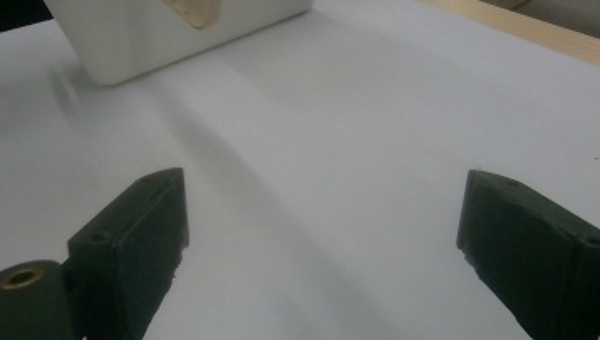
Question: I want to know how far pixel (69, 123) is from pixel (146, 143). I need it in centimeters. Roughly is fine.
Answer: 8

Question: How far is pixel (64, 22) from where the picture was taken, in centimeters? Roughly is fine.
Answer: 29

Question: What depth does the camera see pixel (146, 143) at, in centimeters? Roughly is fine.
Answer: 28

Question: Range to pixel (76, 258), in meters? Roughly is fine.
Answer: 0.06

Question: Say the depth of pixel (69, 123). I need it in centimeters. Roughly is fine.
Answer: 31

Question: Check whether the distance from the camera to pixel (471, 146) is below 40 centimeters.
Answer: Yes.

